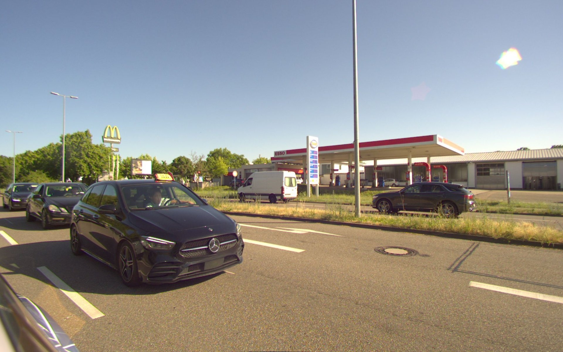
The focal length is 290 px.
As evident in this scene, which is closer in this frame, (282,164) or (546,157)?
(546,157)

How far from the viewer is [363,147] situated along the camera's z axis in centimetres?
3615

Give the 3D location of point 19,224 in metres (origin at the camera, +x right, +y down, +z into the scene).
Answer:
(-9.46, 1.77, 10.75)

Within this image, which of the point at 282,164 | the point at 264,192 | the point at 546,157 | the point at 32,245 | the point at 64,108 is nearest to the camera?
the point at 32,245

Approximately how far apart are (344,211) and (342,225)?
1.14 metres

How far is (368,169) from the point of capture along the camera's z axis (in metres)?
60.0

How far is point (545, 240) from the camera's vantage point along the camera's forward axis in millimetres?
6334

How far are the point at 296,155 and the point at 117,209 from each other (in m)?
39.1

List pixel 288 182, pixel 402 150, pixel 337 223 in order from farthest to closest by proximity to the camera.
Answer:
pixel 402 150 > pixel 288 182 > pixel 337 223

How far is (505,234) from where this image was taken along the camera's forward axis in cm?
695

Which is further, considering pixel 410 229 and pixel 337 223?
pixel 337 223

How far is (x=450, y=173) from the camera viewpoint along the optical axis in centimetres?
5043

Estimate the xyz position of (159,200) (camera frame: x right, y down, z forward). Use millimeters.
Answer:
(-2450, 509, 6077)

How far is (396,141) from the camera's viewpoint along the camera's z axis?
3350cm

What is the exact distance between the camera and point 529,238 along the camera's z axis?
6.51 m

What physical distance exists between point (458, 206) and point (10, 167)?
69.8m

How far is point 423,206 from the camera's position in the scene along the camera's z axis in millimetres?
13874

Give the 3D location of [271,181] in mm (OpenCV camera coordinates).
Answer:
(-496, 491, 24005)

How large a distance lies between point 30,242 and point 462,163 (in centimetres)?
5618

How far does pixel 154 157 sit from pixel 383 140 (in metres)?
55.8

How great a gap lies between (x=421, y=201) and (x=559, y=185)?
141ft

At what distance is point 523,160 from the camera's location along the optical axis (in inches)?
1727
